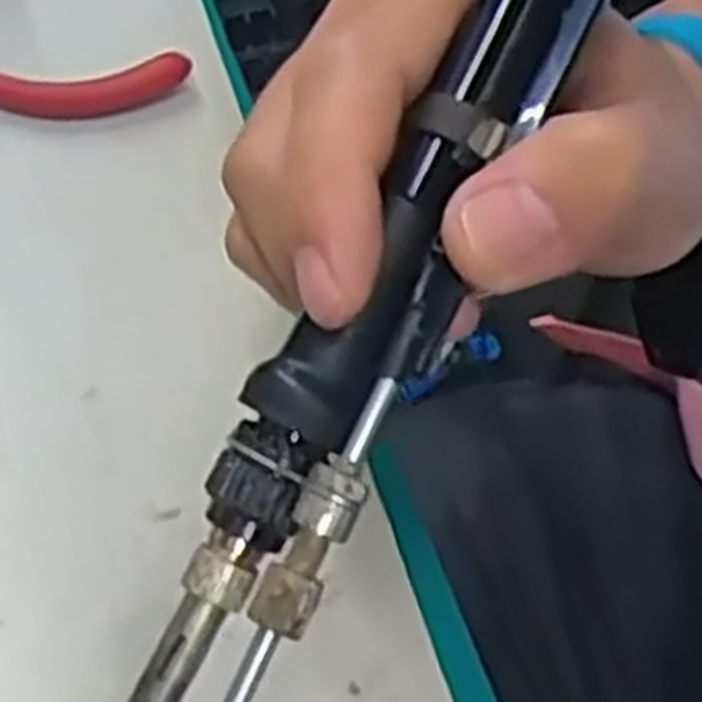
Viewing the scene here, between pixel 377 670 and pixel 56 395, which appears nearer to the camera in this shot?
pixel 377 670

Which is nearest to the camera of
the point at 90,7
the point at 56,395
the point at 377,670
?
the point at 377,670

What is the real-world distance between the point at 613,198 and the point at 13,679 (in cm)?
16.6

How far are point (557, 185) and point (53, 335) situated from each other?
0.516 feet

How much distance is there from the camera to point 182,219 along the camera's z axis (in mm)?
337

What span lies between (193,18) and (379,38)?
171 mm

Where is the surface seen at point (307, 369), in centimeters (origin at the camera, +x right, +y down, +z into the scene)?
(-0.8, 0.3, 21.4)

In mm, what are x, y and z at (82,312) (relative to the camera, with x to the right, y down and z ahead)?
(-70, -10, 318)

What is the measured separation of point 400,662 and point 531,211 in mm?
116

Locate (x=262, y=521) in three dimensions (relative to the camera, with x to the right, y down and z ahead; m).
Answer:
(-0.016, 0.030, 0.213)

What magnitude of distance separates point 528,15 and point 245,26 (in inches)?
20.76

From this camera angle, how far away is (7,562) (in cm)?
28.2

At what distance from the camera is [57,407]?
11.96 inches

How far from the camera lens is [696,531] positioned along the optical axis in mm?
517

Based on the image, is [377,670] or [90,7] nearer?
[377,670]

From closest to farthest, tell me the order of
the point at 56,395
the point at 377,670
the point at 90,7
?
the point at 377,670, the point at 56,395, the point at 90,7

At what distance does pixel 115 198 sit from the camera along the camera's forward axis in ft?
1.110

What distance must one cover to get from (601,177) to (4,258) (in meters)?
0.182

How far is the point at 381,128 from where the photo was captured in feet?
0.691

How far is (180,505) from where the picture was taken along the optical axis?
0.291m

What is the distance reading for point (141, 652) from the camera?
10.77 inches

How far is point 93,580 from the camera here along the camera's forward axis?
0.281m
